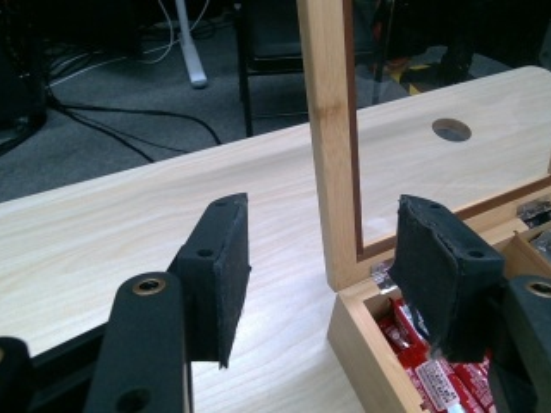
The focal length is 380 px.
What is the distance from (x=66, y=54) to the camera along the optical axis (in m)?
1.897

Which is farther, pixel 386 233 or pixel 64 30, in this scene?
pixel 64 30

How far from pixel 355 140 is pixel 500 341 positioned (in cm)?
14.9

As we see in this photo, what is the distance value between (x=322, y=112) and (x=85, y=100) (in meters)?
1.709

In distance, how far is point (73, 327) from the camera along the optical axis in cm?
30.9

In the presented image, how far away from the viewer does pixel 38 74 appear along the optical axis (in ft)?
5.105

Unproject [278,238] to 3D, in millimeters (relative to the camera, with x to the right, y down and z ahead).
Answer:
(3, 31, 365)

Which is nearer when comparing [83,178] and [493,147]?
[493,147]

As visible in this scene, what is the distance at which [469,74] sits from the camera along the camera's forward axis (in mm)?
222

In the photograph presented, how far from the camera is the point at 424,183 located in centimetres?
24.6

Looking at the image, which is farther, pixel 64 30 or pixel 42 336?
pixel 64 30

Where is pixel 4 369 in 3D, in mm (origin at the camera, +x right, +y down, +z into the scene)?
(-39, 23, 55)

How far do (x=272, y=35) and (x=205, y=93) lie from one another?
0.624 meters

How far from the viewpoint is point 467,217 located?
10.45 inches

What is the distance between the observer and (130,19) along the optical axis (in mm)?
1517

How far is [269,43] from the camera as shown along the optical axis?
3.538 feet

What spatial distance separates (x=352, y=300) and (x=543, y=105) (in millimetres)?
197

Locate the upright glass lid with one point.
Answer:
(453, 104)
